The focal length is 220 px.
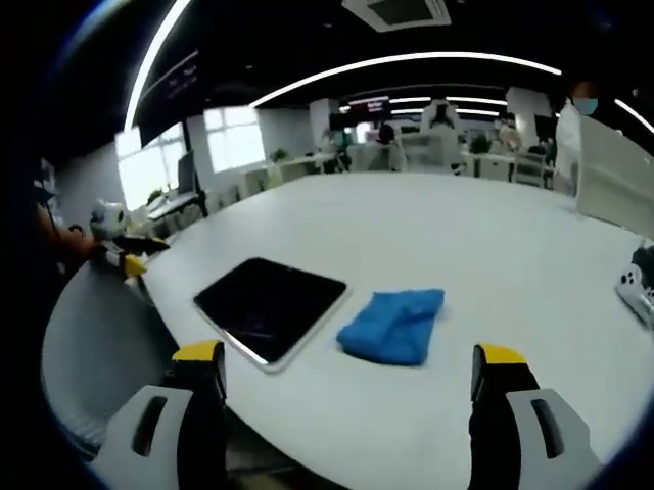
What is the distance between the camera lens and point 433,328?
21.2 cm

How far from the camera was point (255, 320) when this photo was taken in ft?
0.832

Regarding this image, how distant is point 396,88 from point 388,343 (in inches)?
263.42

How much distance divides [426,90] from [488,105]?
1.825 m

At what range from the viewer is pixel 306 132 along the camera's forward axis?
5988mm

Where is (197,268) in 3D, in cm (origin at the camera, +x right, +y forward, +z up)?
(-32.3, 41.5, -4.4)

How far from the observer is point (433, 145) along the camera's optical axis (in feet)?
5.050

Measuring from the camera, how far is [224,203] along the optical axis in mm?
4502

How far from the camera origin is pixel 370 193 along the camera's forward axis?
76.2 centimetres

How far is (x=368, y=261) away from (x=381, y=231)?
12.5cm

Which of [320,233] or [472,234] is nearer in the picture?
[472,234]

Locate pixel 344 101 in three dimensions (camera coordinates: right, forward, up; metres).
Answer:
(0.187, 5.660, 4.708)

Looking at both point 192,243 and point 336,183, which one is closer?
point 192,243

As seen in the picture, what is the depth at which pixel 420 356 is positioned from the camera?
0.174m

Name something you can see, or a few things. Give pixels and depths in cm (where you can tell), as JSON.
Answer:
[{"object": "blue cloth", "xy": [394, 326], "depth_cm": 20.6}, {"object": "dark mirror", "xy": [270, 306]}, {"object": "big white worktop", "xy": [491, 255], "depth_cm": 31.1}]

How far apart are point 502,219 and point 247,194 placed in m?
4.997

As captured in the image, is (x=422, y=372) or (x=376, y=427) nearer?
(x=376, y=427)

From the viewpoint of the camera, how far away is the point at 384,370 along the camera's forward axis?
0.585ft
